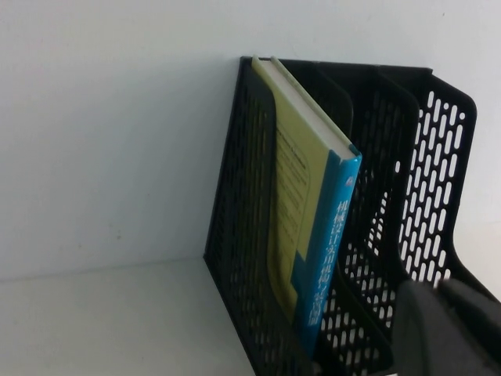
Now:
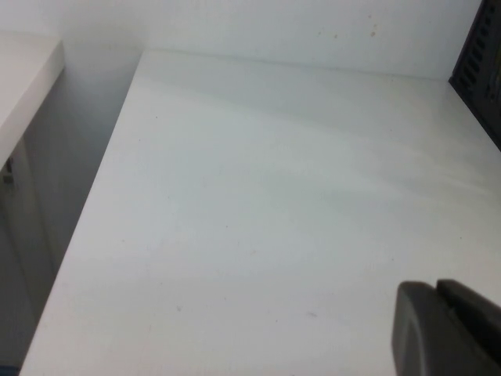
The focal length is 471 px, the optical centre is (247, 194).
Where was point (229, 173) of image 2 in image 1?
out of view
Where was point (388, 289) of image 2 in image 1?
out of view
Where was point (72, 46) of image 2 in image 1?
out of view
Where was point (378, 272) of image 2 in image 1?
out of view
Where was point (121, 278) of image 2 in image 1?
out of view
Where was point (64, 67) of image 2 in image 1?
out of view
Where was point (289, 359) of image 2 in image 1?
out of view
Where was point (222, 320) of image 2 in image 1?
out of view
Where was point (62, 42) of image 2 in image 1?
out of view
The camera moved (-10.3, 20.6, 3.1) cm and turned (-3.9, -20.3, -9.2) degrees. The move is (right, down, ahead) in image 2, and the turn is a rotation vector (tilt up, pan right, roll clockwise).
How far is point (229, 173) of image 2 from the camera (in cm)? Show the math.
Same point in image 1: out of view, so can't triangulate
Depth by eye: about 40.1 cm
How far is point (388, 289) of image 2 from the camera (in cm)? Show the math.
Same point in image 1: out of view, so can't triangulate
Depth by eye: about 32.2 cm
